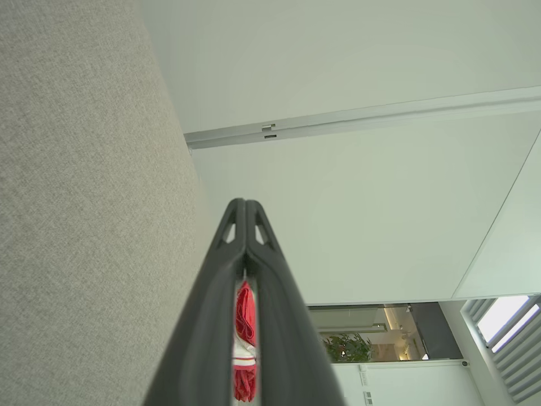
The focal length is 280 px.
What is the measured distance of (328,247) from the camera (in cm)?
110.2

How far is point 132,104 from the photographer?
0.253 metres

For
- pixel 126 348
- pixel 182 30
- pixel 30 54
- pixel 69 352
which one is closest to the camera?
pixel 30 54

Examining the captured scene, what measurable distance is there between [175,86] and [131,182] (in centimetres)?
50.5

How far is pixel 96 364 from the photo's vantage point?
190mm

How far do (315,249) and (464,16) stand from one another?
805mm

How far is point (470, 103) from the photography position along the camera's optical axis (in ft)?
2.376

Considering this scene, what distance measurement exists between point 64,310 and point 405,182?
3.012 ft

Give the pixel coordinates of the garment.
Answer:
[244,344]

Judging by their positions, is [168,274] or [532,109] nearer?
[168,274]

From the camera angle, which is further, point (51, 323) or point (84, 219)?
point (84, 219)

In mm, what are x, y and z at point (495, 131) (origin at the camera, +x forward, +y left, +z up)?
(776, -593, 191)

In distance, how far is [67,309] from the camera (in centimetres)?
16.6

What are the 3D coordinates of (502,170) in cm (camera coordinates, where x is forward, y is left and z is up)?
(86.2, -67.4, 9.7)

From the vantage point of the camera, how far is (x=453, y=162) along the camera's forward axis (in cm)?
84.4

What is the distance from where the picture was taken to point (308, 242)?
1.080 m

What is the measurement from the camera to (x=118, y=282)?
216 mm

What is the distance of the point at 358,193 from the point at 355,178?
0.205 ft
